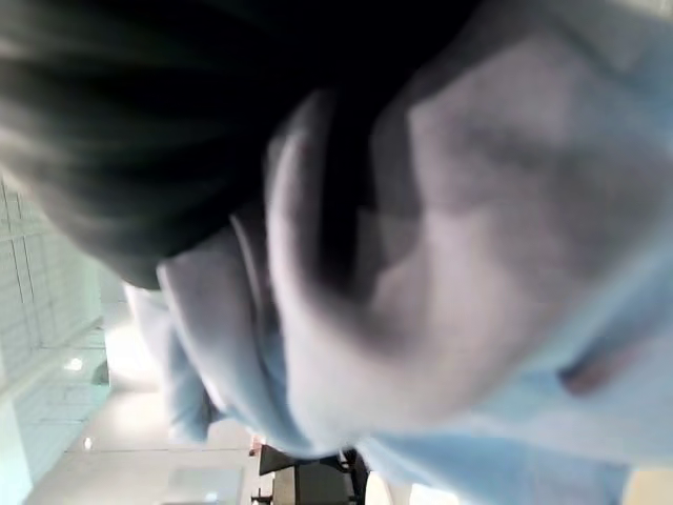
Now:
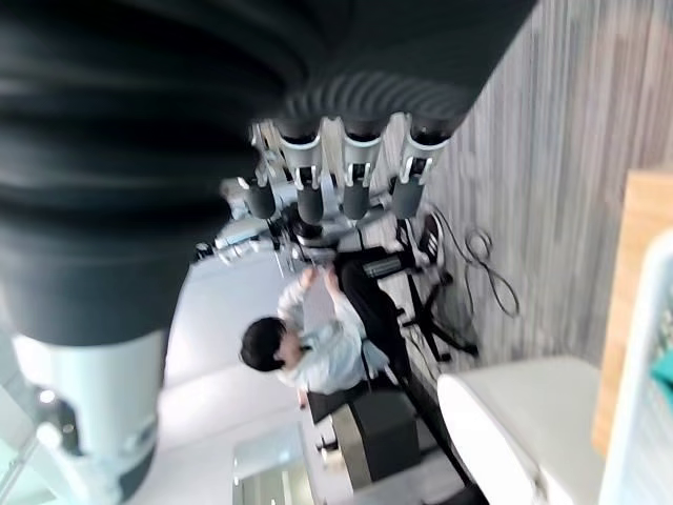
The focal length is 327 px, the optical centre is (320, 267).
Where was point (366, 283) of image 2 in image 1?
hidden
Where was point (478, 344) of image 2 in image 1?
hidden
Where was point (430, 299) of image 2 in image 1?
hidden
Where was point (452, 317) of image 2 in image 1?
hidden
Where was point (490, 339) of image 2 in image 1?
hidden
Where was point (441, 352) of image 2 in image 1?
hidden
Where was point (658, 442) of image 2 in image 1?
out of view
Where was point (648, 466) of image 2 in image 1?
out of view
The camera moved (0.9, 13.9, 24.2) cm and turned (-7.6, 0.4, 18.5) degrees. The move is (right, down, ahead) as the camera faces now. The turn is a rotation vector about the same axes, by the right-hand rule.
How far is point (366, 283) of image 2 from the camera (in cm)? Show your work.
Same point in image 1: hidden, so can't triangulate
Estimated depth ≈ 127.6 cm
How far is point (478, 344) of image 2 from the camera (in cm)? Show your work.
Same point in image 1: hidden, so can't triangulate
Estimated depth ≈ 127.2 cm
